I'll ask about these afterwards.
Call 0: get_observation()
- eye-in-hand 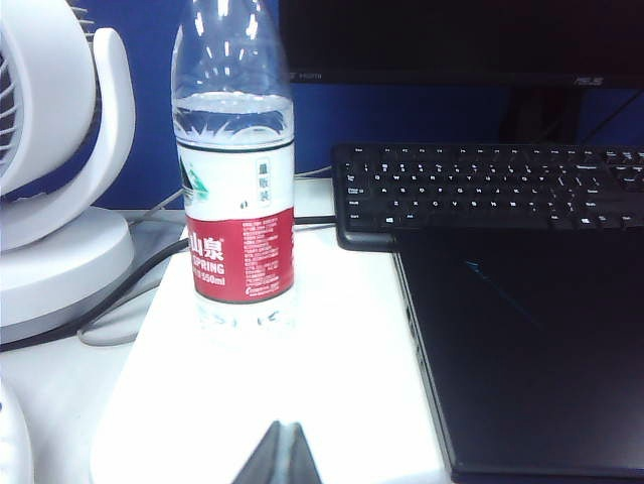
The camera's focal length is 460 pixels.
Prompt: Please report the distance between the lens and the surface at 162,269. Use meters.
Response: 0.433

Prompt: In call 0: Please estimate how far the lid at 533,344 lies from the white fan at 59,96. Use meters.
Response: 0.361

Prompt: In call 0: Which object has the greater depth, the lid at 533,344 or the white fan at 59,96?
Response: white fan

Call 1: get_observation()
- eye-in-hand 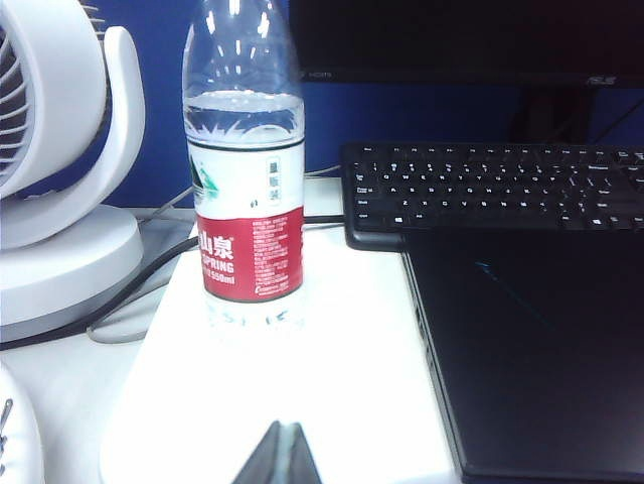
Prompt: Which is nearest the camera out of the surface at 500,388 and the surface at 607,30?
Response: surface at 500,388

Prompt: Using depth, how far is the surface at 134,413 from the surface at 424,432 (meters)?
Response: 0.149

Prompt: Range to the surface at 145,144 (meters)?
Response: 0.593

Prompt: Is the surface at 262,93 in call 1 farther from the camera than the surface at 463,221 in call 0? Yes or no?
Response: no

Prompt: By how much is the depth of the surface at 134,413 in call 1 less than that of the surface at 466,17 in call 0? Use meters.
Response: 0.187

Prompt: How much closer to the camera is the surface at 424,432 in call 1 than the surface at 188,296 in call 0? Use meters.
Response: 0.107

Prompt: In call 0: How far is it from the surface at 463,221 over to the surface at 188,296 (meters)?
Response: 0.252

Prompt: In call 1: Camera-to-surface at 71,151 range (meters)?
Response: 0.366

